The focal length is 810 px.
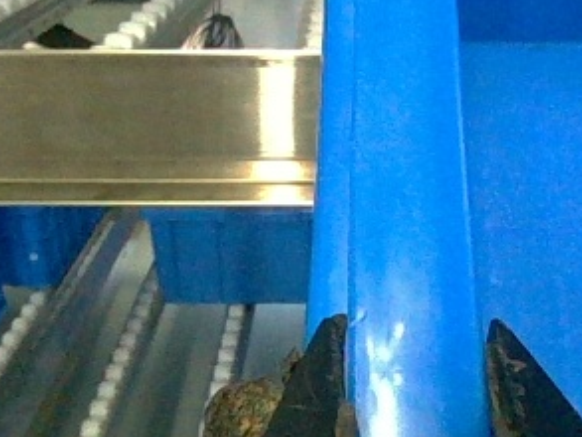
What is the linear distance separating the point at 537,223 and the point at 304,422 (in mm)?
208

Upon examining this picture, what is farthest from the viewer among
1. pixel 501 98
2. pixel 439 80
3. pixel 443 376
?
pixel 501 98

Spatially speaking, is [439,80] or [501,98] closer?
[439,80]

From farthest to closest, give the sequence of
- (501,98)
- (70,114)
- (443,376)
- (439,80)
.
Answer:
(70,114) → (501,98) → (439,80) → (443,376)

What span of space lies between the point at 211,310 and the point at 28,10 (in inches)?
22.14

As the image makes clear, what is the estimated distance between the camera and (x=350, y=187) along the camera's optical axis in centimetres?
10.6

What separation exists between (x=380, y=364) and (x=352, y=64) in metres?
0.049

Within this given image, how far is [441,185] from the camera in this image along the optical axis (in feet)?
0.335

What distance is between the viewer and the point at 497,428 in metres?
0.080

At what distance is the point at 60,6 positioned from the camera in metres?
0.836

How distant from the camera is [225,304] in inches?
47.42

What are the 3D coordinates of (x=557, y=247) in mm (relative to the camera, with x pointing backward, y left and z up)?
(-263, -88, -10)

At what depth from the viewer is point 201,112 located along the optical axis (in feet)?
1.463

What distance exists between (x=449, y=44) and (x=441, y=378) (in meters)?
0.053

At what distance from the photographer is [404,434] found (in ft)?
0.274

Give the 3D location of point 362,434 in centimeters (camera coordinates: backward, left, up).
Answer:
(-8.4, -0.7, -2.2)

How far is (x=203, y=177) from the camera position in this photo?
0.511 m

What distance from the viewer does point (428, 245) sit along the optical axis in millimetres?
98

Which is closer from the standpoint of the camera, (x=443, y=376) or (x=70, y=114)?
(x=443, y=376)

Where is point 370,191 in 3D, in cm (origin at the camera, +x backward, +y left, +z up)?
(-10.2, -1.0, 0.3)

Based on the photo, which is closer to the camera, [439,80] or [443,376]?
[443,376]

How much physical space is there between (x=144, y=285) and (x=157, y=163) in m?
0.761
